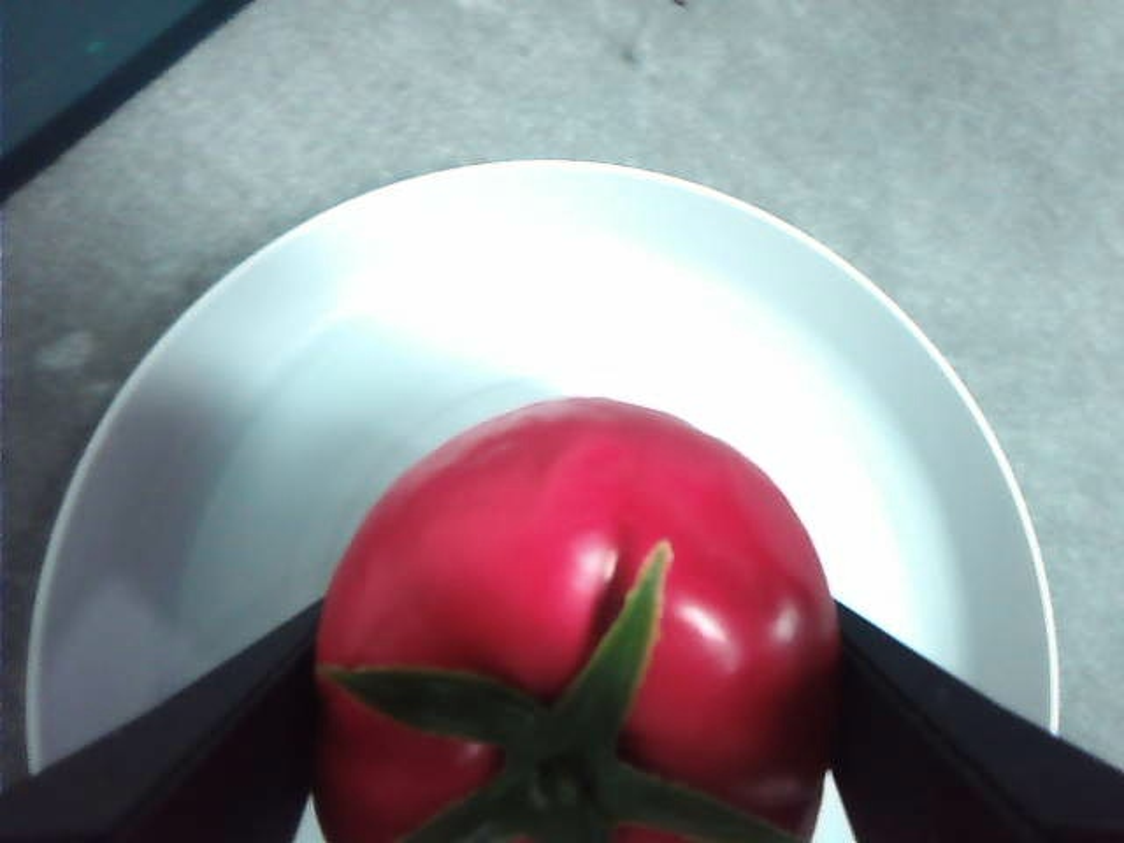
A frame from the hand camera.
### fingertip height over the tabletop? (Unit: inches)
approximately 1.7 inches

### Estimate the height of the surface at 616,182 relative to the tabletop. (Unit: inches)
approximately 0.7 inches

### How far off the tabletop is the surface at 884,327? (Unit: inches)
approximately 0.7 inches

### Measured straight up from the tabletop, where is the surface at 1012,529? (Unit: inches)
approximately 0.6 inches

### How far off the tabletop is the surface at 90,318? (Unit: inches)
approximately 0.0 inches

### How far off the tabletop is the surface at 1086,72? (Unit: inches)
approximately 0.0 inches

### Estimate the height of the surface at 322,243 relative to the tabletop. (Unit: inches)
approximately 0.6 inches

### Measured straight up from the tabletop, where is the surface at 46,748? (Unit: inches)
approximately 0.6 inches

